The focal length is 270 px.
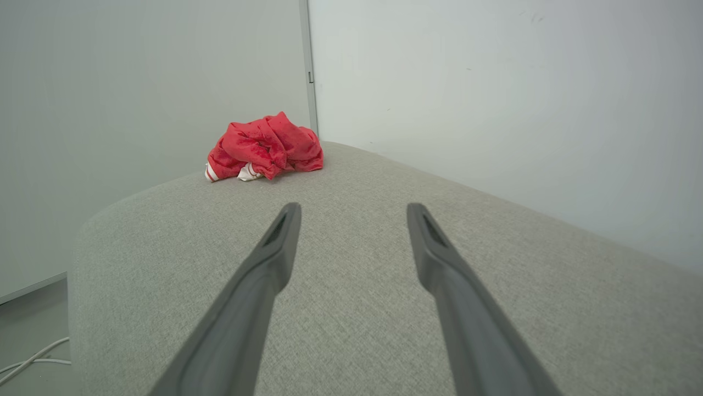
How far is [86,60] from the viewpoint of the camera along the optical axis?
1.748ft

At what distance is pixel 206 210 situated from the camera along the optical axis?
363mm

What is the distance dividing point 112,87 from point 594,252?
0.907 m

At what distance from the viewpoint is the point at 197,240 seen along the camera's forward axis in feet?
1.021

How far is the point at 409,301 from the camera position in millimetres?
227

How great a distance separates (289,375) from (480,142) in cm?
56.1

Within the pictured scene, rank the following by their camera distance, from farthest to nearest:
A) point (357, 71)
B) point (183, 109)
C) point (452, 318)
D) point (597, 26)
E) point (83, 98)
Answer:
point (357, 71) → point (183, 109) → point (83, 98) → point (597, 26) → point (452, 318)

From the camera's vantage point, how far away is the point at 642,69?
361 millimetres

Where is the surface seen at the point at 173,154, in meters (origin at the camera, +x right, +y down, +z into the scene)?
(-0.473, -0.108, 0.708)

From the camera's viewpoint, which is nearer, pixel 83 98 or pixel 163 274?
pixel 163 274

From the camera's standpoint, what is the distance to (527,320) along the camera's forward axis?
20.9 centimetres

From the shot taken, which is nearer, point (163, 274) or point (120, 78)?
point (163, 274)

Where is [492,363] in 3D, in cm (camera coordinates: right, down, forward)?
(2.9, 3.5, 5.3)

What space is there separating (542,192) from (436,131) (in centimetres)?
25.8

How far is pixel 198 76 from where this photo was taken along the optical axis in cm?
68.5

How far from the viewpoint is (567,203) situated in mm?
488

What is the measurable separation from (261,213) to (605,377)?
0.356 m

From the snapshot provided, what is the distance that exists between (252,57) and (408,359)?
0.831m

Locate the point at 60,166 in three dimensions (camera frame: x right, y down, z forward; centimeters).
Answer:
(-64.0, -6.0, 56.1)

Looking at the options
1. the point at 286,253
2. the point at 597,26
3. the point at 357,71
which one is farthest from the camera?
the point at 357,71

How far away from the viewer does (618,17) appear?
1.187 ft

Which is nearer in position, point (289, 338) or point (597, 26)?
point (289, 338)

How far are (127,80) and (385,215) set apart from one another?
0.670 meters
